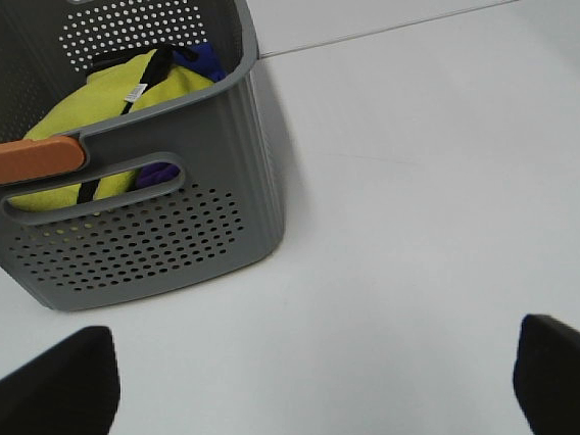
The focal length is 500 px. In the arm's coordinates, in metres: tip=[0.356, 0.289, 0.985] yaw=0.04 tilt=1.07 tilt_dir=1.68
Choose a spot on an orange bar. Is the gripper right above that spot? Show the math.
Orange bar: at (34, 159)
Spot straight below the gripper: below the picture
Offset right in the picture: about -0.157 m
Offset up in the picture: about 0.150 m
Picture right, in the arm's axes = (cos(yaw), sin(yaw)) = (cos(0.04), sin(0.04)) = (0.999, 0.040)
Picture up, in the arm's axes = (-sin(yaw), cos(yaw)) = (-0.040, 0.999)
Move = offset right * picture right + offset up * picture up = -0.157 * (0.999, 0.040) + 0.150 * (-0.040, 0.999) = (-0.163, 0.144) m
Target = tip + move = (0.356, 0.289) + (-0.163, 0.144) = (0.193, 0.433) m
Length of the move = sqrt((-0.163)^2 + 0.144^2) = 0.217 m
Lined up (within 0.02 m)? 0.217 >= 0.02, so no
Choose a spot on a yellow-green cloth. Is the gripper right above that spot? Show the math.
Yellow-green cloth: at (111, 92)
Spot straight below the gripper: below the picture
Offset right in the picture: about -0.191 m
Offset up in the picture: about 0.323 m
Picture right, in the arm's axes = (cos(yaw), sin(yaw)) = (cos(0.04), sin(0.04)) = (0.999, 0.040)
Picture up, in the arm's axes = (-sin(yaw), cos(yaw)) = (-0.040, 0.999)
Move = offset right * picture right + offset up * picture up = -0.191 * (0.999, 0.040) + 0.323 * (-0.040, 0.999) = (-0.204, 0.315) m
Target = tip + move = (0.356, 0.289) + (-0.204, 0.315) = (0.152, 0.604) m
Length of the move = sqrt((-0.204)^2 + 0.315^2) = 0.375 m
Lined up (within 0.02 m)? 0.375 >= 0.02, so no
